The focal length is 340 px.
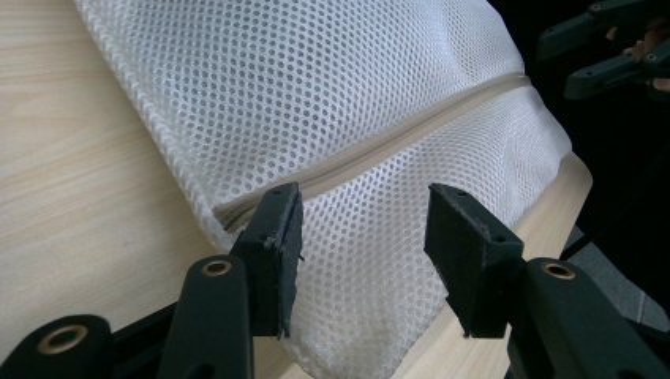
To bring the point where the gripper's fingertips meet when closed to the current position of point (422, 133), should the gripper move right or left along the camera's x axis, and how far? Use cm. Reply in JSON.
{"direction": "right", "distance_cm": 4.2}

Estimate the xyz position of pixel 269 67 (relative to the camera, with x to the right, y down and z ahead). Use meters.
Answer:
(-0.029, -0.054, 0.149)

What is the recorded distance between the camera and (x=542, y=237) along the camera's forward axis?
27.9 centimetres

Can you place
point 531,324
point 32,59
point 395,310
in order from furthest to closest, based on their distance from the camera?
point 32,59, point 395,310, point 531,324

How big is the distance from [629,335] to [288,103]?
0.435 feet

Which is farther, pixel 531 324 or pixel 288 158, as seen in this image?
pixel 288 158

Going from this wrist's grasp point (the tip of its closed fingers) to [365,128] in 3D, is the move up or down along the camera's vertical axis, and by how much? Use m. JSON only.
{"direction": "up", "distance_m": 0.038}

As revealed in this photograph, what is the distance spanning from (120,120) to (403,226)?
15.0cm

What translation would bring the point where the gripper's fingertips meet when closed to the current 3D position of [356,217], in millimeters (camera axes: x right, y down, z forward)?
(0, 5, 44)

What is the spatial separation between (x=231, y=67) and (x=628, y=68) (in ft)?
0.954

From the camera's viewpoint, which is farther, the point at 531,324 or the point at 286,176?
the point at 286,176

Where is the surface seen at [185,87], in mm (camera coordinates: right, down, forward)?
(-62, -43, 142)

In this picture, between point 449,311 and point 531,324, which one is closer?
point 531,324

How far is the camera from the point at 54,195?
143 millimetres

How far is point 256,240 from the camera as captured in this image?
0.074m

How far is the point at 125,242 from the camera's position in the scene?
0.479ft

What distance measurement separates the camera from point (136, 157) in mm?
167

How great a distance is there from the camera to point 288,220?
87 millimetres

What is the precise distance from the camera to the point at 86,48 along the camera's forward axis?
7.27 inches

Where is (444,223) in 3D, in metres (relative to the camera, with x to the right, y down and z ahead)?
(0.030, 0.009, 0.093)

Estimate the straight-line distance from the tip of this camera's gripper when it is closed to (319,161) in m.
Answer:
0.047

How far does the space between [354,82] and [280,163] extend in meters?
0.062

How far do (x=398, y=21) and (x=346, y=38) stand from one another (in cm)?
4.5

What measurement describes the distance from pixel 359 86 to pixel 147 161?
111 mm

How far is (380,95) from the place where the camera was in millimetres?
179

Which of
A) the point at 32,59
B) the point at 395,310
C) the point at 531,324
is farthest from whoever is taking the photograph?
the point at 32,59

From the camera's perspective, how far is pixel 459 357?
0.620ft
